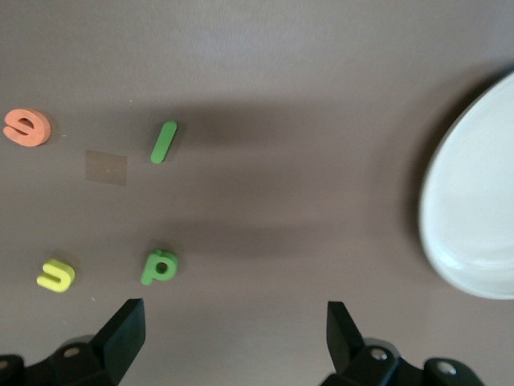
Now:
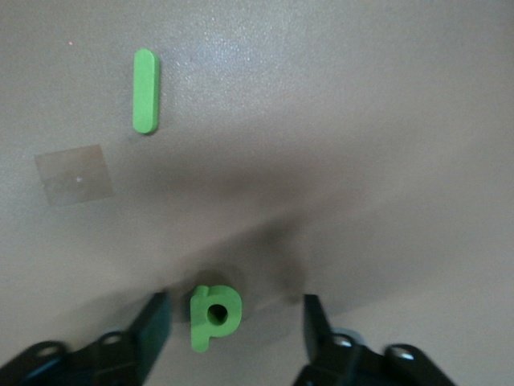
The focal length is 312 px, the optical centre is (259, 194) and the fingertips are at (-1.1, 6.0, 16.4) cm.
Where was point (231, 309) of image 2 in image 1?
[170, 266]
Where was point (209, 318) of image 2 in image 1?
[156, 268]
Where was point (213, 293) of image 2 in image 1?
[163, 255]
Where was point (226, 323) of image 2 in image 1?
[165, 274]
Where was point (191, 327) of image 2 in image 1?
[144, 270]
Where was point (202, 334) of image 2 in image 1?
[150, 276]
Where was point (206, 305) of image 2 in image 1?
[157, 261]
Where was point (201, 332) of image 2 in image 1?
[150, 274]
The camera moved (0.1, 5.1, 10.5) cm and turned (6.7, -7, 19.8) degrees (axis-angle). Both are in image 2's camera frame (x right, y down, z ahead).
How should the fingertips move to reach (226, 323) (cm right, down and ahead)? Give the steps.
In image 1: (165, 274)
Lens distortion: small
Corrected for the turn = (165, 274) rotated by (-6.7, 7, -19.8) degrees = (241, 333)
Parallax in x = 241 - 226 = 15 px
Pixels from centre = 241 - 259 = -18 px
Depth = (focal length * move right - pixels from centre * move ahead) / parallax = (312 * 0.1 - (-18) * 10.5) / 15 = (31.2 - (-189)) / 15 = 220.2 / 15 = 14.7 cm
Right of the camera = (x - centre x) * depth / focal length = (226 - 259) * 14.7 / 312 = -1.6 cm
Down from the camera = (y - centre y) * depth / focal length = (323 - 194) * 14.7 / 312 = 6.1 cm
From the fingertips = (right, down, depth) - fingertips = (-1.6, 6.1, 14.7) - (-1.1, 6.0, 16.4) = (-0.5, 0.1, -1.7) cm
Between the fingers? yes
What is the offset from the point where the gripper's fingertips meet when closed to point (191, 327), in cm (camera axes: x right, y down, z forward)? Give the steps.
In image 1: (144, 270)
Lens distortion: small
Corrected for the turn = (144, 270) rotated by (-6.7, 7, -19.8) degrees = (220, 335)
Parallax in x = 220 - 191 = 29 px
Pixels from centre = 220 - 259 = -39 px
Depth = (focal length * move right - pixels from centre * move ahead) / parallax = (312 * 0.1 - (-39) * 10.5) / 29 = (31.2 - (-409.5)) / 29 = 440.7 / 29 = 15.2 cm
Right of the camera = (x - centre x) * depth / focal length = (191 - 259) * 15.2 / 312 = -3.3 cm
Down from the camera = (y - centre y) * depth / focal length = (327 - 194) * 15.2 / 312 = 6.5 cm
From the fingertips = (right, down, depth) - fingertips = (-3.3, 6.5, 15.2) - (-1.1, 6.0, 16.4) = (-2.2, 0.5, -1.2) cm
Between the fingers? maybe
